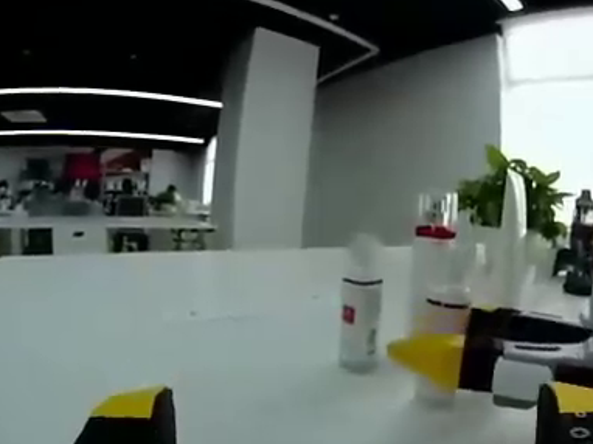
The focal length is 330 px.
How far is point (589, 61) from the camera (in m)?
1.598
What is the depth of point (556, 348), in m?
0.152
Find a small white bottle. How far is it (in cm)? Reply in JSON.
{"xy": [360, 283], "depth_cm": 28.4}
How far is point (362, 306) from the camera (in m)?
0.284
